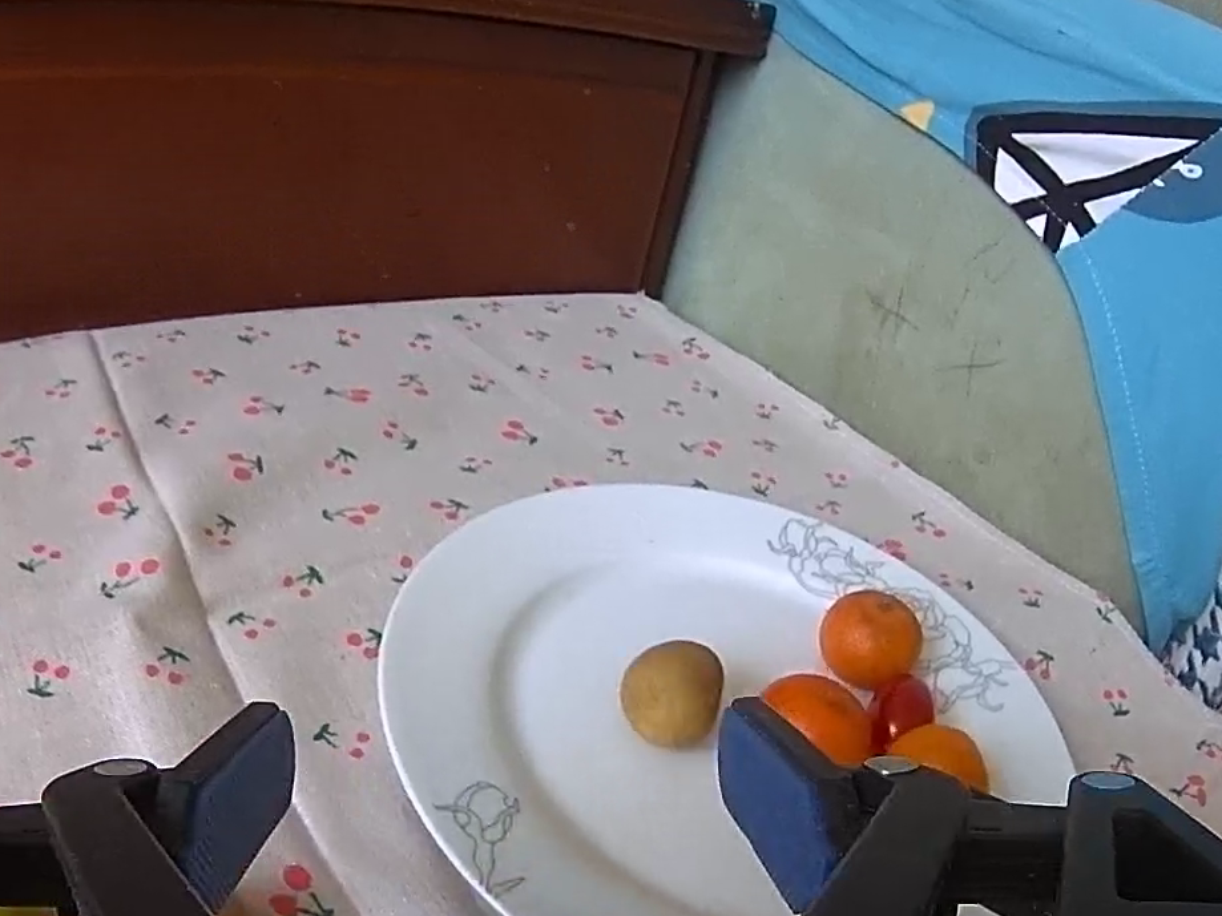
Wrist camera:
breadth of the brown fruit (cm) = 2.7
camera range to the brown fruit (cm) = 25.0
